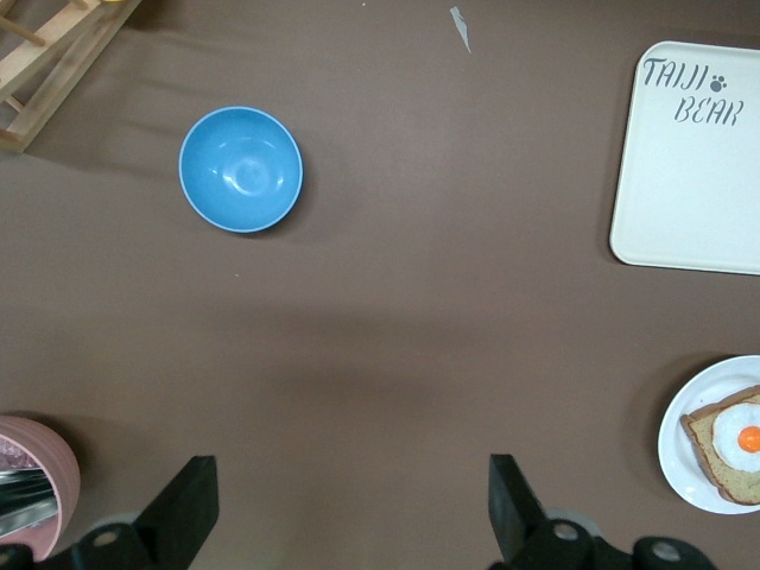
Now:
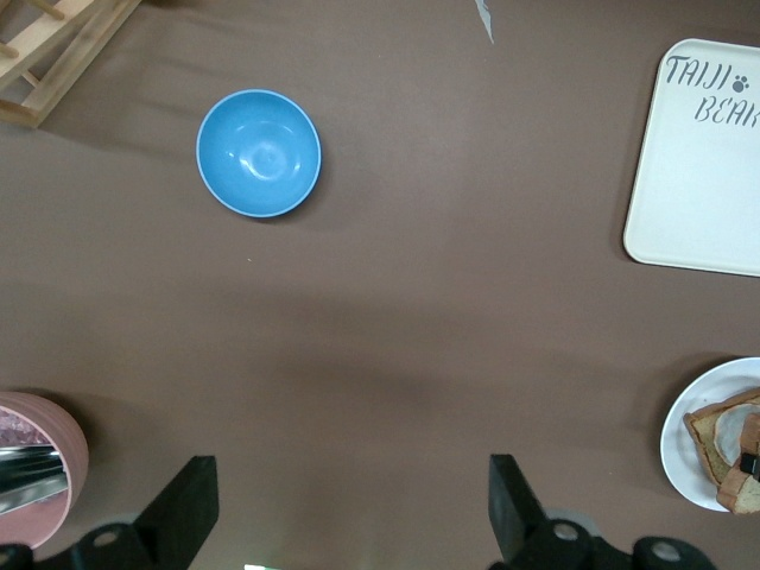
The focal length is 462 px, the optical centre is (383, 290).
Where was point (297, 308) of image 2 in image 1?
[286, 321]
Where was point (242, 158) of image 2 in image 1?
[226, 175]
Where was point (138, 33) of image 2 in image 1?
[119, 56]
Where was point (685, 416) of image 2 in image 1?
[682, 417]
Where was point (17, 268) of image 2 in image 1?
[5, 292]
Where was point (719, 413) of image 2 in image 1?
[716, 414]
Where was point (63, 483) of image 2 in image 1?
[54, 507]
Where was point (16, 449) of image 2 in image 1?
[8, 473]
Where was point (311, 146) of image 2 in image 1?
[293, 160]
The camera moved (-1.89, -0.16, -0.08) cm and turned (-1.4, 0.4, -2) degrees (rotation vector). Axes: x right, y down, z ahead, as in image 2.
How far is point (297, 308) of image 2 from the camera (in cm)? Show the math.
Same point in image 1: (286, 321)
Lens distortion: small
With the camera's turn undone = (286, 321) rotated by (1.4, -0.4, 2) degrees = (282, 306)
Shift in x = 282 − 297 = -15 px
Pixels from centre = 282 − 383 = -101 px
Depth = (focal length × move right − pixels from centre × move ahead) ÷ shift = (462 × (-1.89) − (-101) × (-0.08)) ÷ (-15) = (-873.18 − 8.08) ÷ (-15) = -881.26 ÷ (-15) = 58.8 cm
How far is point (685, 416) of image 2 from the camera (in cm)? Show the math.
Same point in image 1: (682, 417)
Lens distortion: small
With the camera's turn undone = (682, 417) rotated by (1.4, -0.4, 2) degrees = (671, 415)
Shift in x = 671 − 685 = -14 px
Pixels from centre = 671 − 383 = 288 px
Depth = (focal length × move right − pixels from centre × move ahead) ÷ shift = (462 × (-1.89) − 288 × (-0.08)) ÷ (-14) = (-873.18 − (-23.04)) ÷ (-14) = -850.14 ÷ (-14) = 60.7 cm
